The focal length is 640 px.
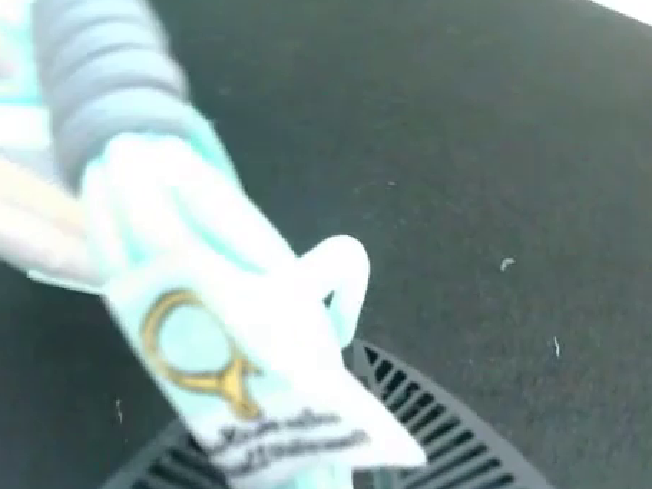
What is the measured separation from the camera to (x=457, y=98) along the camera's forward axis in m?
0.367

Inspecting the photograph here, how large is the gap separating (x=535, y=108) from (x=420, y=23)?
0.085m

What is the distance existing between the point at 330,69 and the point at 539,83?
12.2 centimetres

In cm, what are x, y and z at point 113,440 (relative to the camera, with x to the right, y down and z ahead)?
(-9.8, 9.2, 31.0)

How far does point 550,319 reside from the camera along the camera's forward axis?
12.69 inches

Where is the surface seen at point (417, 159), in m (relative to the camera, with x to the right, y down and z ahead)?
(0.051, -0.047, 0.354)

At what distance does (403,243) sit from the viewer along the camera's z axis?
338 millimetres

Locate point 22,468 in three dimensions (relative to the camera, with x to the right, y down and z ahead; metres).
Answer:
(-0.138, 0.102, 0.306)

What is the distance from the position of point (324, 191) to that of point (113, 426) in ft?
0.509

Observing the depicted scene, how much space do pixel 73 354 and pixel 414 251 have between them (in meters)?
0.176

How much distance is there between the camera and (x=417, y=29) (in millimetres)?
383

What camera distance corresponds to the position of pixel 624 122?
14.18 inches

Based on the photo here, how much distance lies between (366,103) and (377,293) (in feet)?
0.364

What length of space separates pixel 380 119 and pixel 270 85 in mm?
66

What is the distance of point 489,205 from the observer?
34.4cm

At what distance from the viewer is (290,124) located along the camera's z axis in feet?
1.191

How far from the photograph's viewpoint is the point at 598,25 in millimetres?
383

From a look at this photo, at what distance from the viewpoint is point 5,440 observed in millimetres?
310
